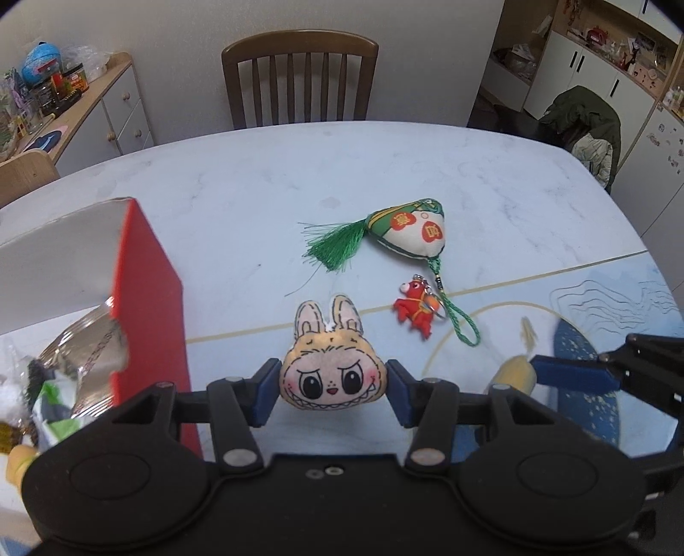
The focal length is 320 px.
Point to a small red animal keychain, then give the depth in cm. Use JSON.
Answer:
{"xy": [415, 310], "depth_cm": 25.3}

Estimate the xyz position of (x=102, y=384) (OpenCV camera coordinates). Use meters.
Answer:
(-0.166, 0.066, 0.174)

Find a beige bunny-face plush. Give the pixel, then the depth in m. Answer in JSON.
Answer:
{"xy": [334, 368], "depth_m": 0.136}

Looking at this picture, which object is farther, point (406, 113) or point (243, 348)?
point (406, 113)

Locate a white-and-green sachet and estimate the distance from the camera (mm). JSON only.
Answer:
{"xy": [411, 233], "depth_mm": 266}

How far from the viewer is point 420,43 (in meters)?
0.83

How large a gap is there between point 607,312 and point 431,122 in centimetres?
113.2

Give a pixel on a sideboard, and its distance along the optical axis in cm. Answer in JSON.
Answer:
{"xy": [107, 111], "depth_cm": 52.4}

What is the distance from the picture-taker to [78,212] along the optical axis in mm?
162

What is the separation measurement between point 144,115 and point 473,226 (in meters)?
1.03

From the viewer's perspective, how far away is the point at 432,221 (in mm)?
270

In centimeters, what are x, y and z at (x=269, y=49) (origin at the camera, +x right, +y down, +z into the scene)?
(-18.5, -67.5, 68.7)

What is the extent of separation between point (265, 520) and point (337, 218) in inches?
11.63

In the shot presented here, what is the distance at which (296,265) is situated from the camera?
0.28 meters

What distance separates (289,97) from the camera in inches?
33.54

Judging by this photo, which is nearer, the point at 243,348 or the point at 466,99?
the point at 243,348

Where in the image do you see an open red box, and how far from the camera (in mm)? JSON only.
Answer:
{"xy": [150, 300], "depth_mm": 179}

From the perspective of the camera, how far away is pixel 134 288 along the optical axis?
0.16 metres

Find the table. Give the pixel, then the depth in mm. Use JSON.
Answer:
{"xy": [257, 180], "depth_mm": 340}

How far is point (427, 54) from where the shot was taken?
877mm

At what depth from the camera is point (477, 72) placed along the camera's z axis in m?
0.96

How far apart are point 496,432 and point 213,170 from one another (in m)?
0.38
